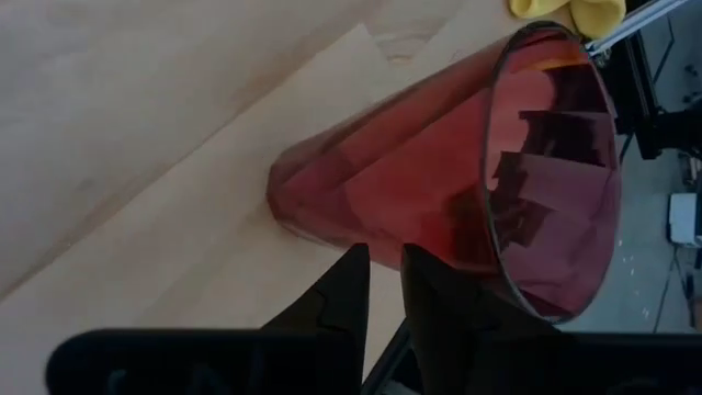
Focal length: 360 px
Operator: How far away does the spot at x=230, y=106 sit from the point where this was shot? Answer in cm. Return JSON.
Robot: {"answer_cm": 19.3}
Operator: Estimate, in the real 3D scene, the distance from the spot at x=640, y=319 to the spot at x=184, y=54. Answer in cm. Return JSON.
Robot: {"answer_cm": 336.6}
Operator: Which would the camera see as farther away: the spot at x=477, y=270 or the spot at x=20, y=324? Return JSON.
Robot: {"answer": "spot at x=20, y=324"}
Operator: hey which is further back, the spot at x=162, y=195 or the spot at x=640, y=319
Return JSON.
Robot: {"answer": "spot at x=640, y=319"}
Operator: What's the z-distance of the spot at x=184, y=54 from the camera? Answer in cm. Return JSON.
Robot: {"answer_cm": 17.8}
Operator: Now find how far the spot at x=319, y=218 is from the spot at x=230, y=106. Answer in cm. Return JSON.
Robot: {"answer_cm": 8.4}
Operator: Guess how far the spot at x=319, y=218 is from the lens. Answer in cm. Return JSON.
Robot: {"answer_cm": 16.4}
